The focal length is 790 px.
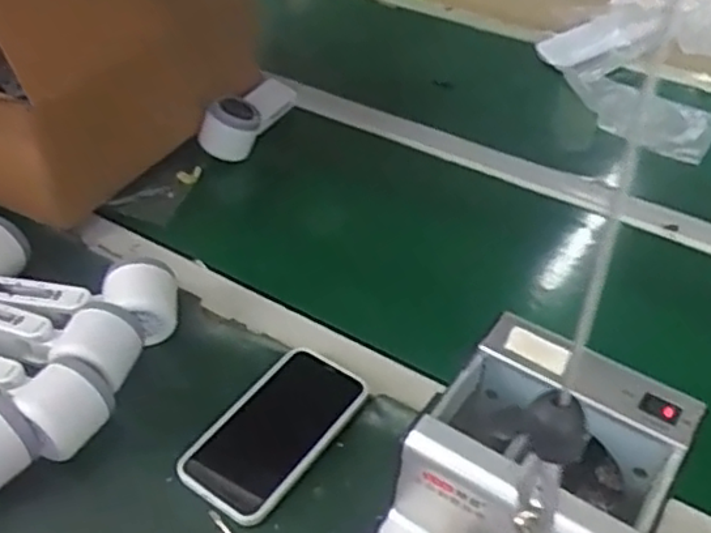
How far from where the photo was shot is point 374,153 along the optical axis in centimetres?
90.7

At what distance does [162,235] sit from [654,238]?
490 millimetres

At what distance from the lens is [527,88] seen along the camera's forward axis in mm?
1065

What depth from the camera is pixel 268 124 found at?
3.017 feet

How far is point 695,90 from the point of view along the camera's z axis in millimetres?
1064

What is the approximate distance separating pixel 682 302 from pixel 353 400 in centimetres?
41.1

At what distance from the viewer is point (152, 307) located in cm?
61.2

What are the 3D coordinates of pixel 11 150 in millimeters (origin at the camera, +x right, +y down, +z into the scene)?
(-310, -104, 695)

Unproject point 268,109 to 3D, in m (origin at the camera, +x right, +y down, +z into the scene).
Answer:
(-0.105, -0.190, 0.947)

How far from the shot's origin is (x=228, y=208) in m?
0.851

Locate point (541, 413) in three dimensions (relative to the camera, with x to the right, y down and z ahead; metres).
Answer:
(0.044, 0.035, 0.189)

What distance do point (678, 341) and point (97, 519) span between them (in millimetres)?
603

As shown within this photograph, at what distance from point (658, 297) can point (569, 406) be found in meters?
0.694

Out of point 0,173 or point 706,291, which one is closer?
point 0,173

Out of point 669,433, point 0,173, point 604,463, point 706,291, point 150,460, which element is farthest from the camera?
point 706,291

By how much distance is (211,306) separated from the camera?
67.8 centimetres

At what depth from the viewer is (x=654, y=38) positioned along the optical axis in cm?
110.5

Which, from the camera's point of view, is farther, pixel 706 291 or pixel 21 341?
pixel 706 291

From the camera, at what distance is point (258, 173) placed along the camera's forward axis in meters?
0.885

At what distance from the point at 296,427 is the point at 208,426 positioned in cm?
6.5

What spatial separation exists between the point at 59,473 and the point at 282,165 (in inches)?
17.46

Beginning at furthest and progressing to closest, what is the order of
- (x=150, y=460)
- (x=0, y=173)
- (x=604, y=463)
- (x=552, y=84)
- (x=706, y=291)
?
(x=552, y=84)
(x=706, y=291)
(x=0, y=173)
(x=150, y=460)
(x=604, y=463)

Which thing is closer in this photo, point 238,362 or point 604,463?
point 604,463
